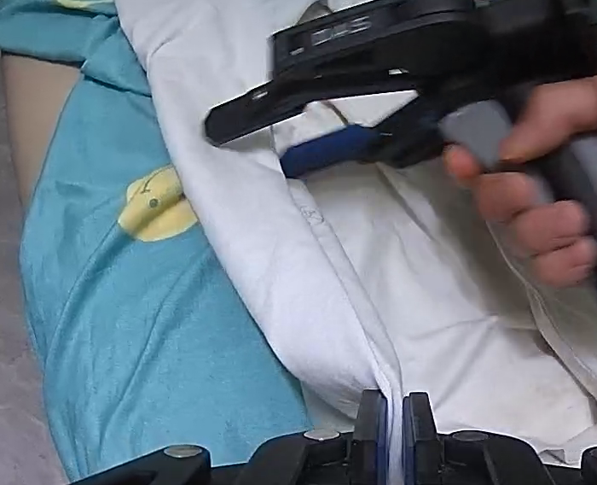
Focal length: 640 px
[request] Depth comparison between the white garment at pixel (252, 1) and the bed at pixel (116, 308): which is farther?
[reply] white garment
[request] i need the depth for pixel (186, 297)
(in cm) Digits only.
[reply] 35.8
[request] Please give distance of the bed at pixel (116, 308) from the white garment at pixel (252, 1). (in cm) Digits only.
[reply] 24.8
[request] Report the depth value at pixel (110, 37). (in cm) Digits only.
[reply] 45.4
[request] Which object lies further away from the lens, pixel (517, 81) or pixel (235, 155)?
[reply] pixel (235, 155)
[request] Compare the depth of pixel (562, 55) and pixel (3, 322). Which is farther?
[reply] pixel (3, 322)
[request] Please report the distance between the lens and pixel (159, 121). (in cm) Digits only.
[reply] 42.5
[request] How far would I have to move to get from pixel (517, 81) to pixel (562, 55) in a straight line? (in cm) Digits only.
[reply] 2.4
